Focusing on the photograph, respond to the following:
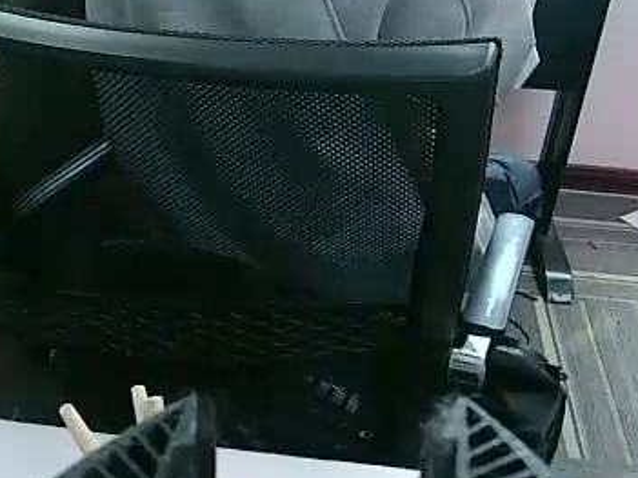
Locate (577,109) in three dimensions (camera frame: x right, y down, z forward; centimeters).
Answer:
(54.3, -27.0, 180.6)

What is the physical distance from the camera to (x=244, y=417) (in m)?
0.796

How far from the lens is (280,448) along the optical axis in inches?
30.81

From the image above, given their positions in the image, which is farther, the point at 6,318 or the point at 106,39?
the point at 6,318

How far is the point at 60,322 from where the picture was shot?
0.777 metres

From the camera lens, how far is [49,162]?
70.6cm

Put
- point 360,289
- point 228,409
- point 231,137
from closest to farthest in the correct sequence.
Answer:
point 231,137 < point 360,289 < point 228,409

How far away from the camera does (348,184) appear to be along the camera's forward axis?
0.575 m

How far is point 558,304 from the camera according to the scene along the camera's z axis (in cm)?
180.2

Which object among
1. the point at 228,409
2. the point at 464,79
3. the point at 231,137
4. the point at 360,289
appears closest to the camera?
the point at 464,79

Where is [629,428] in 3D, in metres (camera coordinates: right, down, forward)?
(0.555, 0.340, 1.493)

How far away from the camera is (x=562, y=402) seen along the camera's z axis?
0.805 meters

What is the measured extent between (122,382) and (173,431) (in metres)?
0.721

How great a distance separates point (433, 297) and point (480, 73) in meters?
0.230

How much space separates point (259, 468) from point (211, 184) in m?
0.272

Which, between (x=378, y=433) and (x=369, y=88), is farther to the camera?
(x=378, y=433)

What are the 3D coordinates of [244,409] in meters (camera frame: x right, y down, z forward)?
(-0.073, 0.169, 0.797)

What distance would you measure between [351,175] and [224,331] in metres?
0.244

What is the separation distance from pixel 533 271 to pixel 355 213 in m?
1.382

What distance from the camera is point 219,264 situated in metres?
0.761

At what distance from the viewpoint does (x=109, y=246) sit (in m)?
0.774

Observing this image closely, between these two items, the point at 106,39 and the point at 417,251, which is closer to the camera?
the point at 106,39

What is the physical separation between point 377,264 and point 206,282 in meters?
0.188
